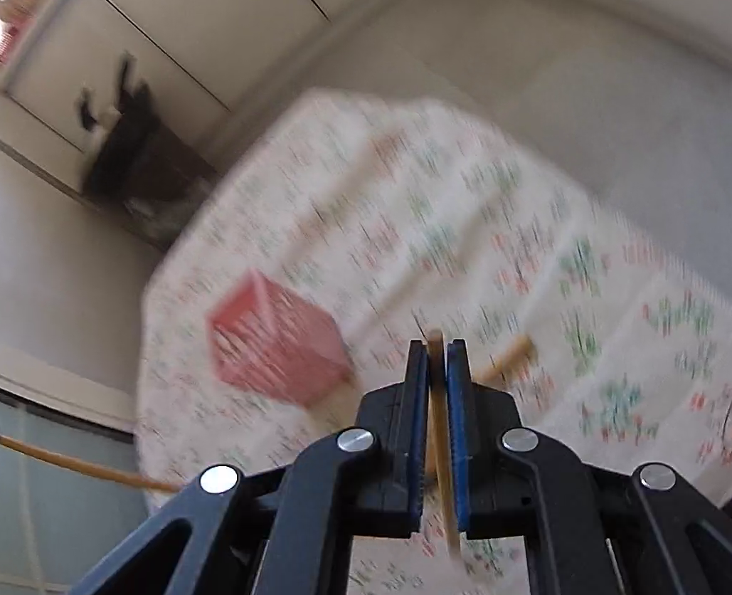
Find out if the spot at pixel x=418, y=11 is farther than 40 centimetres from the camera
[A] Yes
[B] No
[A]
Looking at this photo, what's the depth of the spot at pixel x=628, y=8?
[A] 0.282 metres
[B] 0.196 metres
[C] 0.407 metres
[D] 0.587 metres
[D]
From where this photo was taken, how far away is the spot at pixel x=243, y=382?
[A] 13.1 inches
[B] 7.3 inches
[A]
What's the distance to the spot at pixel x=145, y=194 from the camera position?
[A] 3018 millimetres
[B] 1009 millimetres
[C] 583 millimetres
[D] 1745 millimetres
[B]
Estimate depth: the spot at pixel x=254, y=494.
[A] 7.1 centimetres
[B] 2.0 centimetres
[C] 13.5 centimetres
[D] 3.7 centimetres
[A]
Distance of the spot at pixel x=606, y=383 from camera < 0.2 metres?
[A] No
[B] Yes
[A]
